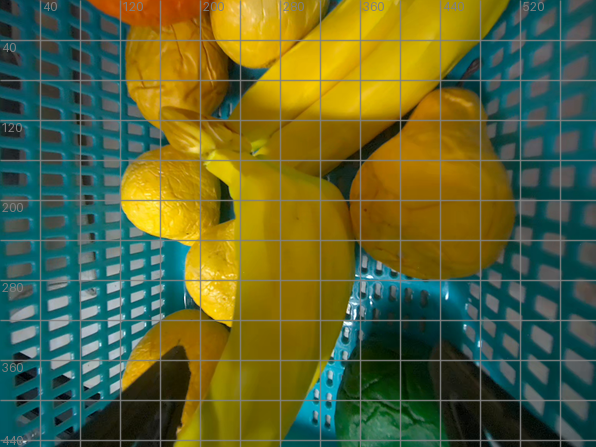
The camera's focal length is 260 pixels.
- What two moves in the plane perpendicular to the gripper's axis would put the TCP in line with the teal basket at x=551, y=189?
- right 8.5 centimetres, up 5.2 centimetres
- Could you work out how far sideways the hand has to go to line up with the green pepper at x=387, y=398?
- right 3.5 centimetres
